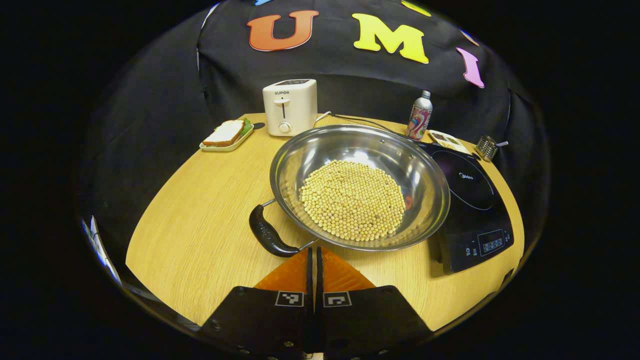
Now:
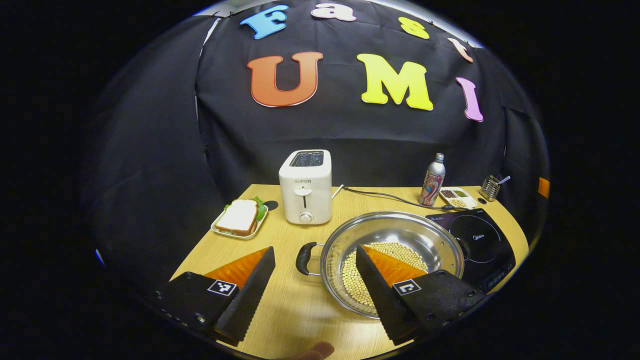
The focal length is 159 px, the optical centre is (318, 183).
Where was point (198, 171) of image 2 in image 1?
[196, 109]
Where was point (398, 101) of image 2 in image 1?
[391, 50]
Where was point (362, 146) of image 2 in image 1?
[352, 83]
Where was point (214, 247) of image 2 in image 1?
[199, 161]
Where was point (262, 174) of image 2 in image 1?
[255, 107]
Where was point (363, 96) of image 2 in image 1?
[355, 43]
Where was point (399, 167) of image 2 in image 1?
[390, 107]
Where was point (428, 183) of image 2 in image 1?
[414, 116]
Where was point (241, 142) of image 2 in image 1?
[238, 81]
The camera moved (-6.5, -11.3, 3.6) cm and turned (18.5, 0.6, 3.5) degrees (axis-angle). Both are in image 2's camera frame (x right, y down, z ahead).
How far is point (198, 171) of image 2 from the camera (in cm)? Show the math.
Match in image 1: (196, 109)
Lens distortion: too large to triangulate
Depth by eye ~ 52.9 cm
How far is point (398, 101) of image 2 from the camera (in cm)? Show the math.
Match in image 1: (391, 50)
Lens distortion: too large to triangulate
Depth by eye ~ 52.0 cm
